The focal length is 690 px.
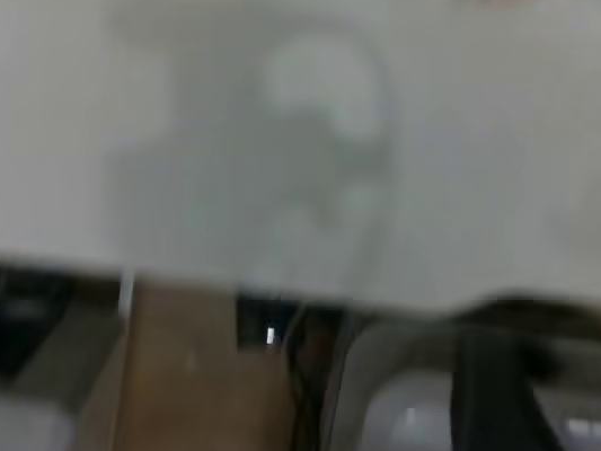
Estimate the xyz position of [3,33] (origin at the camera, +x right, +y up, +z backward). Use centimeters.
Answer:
(-16.2, 10.5, -38.6)

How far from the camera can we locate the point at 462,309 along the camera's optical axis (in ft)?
1.461

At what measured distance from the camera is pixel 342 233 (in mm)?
425

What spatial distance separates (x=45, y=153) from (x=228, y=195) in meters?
0.105

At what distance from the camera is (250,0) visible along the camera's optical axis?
0.390 metres

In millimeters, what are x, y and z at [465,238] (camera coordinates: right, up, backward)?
(103, -8, -430)

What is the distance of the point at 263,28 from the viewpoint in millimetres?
394

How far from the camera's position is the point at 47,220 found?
0.412 m

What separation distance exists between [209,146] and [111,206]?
0.224ft

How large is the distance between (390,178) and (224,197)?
3.98 inches

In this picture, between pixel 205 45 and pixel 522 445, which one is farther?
pixel 205 45

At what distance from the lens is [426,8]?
0.397m

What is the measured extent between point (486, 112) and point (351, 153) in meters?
0.085

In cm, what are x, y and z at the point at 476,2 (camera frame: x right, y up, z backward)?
(10.2, 12.9, -39.8)

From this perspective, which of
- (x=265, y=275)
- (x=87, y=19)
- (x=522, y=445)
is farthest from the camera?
(x=265, y=275)

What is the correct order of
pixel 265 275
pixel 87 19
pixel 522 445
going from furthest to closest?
pixel 265 275 > pixel 87 19 > pixel 522 445

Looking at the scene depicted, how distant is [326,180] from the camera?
16.38 inches

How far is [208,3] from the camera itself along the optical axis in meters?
0.389

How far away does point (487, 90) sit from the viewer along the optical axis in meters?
0.409

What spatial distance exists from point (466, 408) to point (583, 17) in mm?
366

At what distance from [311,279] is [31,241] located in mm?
167

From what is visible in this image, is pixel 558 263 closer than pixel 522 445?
No
